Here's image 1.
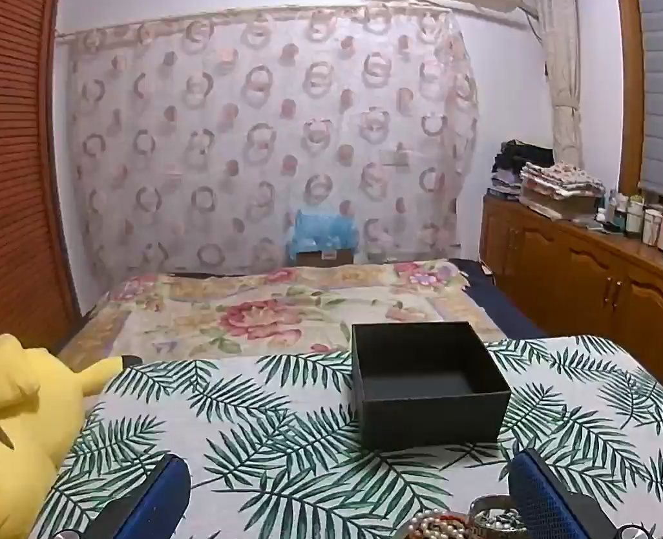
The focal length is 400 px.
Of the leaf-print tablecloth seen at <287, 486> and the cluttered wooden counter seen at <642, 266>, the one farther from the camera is the cluttered wooden counter.
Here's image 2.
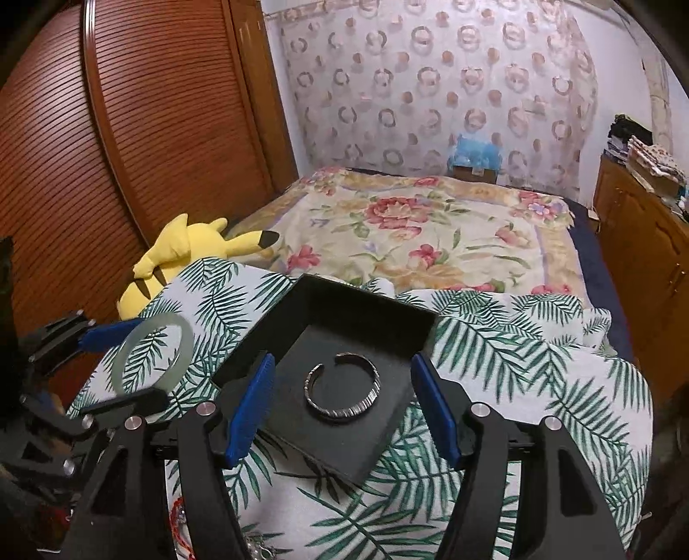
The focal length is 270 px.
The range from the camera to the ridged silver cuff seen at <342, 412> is 0.6 feet.
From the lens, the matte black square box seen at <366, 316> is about 0.7 feet away.
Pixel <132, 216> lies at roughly 2.3 feet from the camera.
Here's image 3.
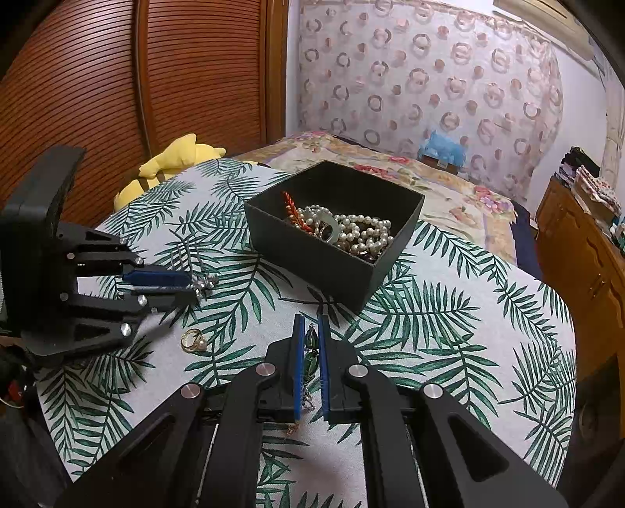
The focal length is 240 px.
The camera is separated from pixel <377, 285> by 0.6 feet.
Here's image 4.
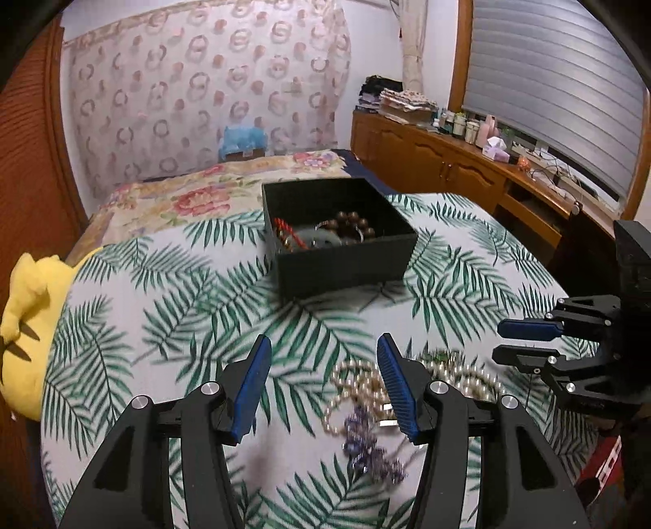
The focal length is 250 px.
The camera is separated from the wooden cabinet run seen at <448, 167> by 4.1 feet.
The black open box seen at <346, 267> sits 0.7 feet from the camera.
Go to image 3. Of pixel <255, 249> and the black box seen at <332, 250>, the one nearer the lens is the black box seen at <332, 250>.
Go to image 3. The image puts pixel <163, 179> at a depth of 2.0 feet.
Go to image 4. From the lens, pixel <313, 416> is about 0.5 feet away.
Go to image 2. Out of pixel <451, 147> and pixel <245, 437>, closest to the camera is pixel <245, 437>.
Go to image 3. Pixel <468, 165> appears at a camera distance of 5.0 feet.
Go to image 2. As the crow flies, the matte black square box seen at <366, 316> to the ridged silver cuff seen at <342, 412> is 0.3 feet.
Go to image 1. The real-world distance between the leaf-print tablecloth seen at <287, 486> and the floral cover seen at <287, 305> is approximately 3.4 feet.
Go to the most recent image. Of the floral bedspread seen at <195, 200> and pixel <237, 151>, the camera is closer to the floral bedspread seen at <195, 200>.
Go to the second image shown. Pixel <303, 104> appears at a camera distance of 5.8 feet.
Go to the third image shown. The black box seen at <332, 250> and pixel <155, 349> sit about 0.5 feet from each other.
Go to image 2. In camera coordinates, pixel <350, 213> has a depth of 3.5 feet.
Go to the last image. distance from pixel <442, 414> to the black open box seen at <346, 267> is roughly 0.5 feet
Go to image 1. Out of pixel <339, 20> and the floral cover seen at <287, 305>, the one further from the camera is pixel <339, 20>.
